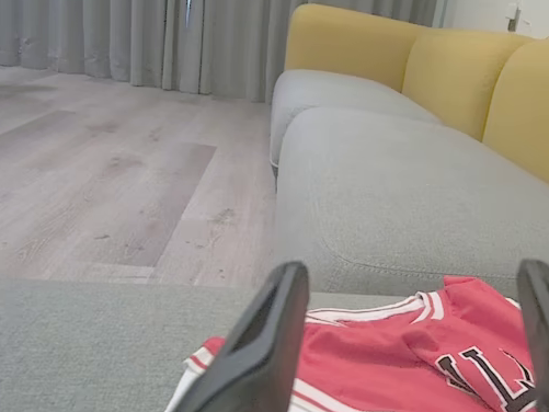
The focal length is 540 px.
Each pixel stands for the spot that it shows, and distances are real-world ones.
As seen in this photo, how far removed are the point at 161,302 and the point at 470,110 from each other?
151.5 cm

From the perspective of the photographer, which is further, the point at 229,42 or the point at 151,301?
the point at 229,42

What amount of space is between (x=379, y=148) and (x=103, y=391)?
84.4 cm

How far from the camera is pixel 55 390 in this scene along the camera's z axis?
306 mm

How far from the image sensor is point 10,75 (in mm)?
3279

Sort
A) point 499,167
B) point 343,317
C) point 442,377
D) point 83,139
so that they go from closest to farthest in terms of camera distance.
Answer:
point 442,377, point 343,317, point 499,167, point 83,139

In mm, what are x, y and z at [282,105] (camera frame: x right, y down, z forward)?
(36, -359, 2006)

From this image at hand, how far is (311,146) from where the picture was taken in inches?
44.79

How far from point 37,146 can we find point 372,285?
1.746 meters

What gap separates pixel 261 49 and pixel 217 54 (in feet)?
0.884

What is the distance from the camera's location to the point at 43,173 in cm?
181.8

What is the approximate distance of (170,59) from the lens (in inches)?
141.36

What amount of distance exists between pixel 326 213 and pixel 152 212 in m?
0.953

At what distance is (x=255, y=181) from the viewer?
1996mm

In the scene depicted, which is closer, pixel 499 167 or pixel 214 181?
pixel 499 167

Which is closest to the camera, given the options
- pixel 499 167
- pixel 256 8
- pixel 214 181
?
pixel 499 167

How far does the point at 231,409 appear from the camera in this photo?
0.084m

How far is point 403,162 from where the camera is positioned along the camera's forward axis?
971 millimetres

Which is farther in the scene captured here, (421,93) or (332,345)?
(421,93)

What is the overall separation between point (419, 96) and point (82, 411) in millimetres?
2279

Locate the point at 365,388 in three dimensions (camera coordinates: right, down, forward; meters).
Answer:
(0.051, 0.105, 0.299)

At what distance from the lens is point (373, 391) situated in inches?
11.69

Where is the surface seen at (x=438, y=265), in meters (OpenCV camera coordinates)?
(0.197, 0.072, 0.624)
